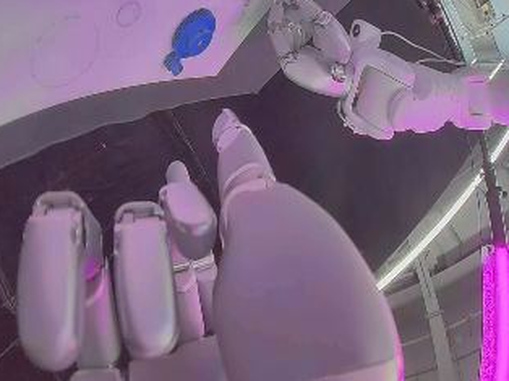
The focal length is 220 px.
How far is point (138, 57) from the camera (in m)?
0.215
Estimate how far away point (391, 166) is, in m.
0.851
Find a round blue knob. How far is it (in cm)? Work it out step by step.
Location: (193, 36)
Opposite edges: (173, 55), (213, 14)
Apparent span = sqrt((213 - 173)**2 + (55 - 14)**2) = 57 px
True span ~ 6.4 cm
Distance from the camera = focal length * true span / apparent span = 220 * 6.4 / 57 = 24.7 cm
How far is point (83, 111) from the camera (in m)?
0.211
